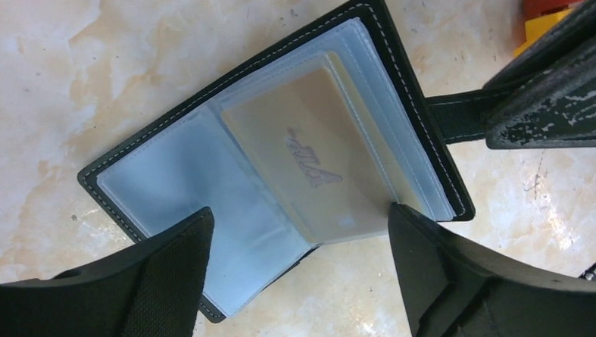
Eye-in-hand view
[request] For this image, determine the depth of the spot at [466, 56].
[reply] The depth is 18.5 cm.
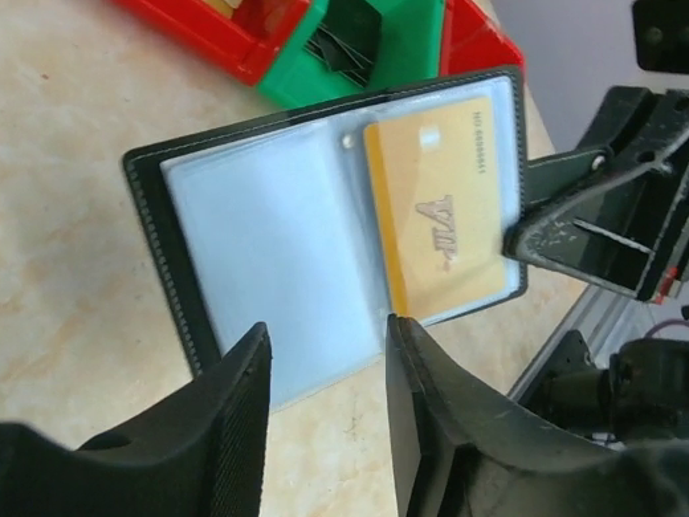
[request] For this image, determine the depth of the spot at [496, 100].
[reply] The depth is 22.7 cm.
